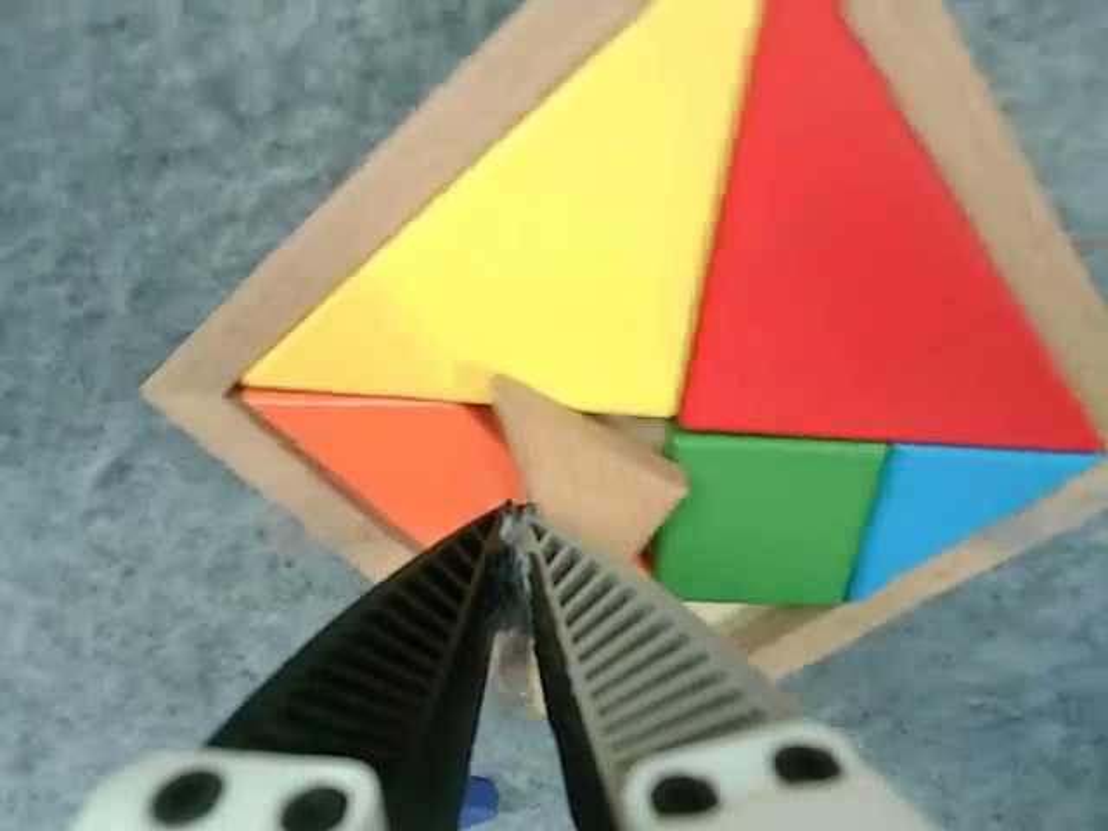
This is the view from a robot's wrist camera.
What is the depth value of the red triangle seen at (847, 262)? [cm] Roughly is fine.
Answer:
11
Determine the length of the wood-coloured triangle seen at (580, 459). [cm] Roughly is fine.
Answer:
3
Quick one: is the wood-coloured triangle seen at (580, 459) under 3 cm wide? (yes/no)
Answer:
yes
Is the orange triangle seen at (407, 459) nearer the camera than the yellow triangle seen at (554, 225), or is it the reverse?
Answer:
yellow triangle
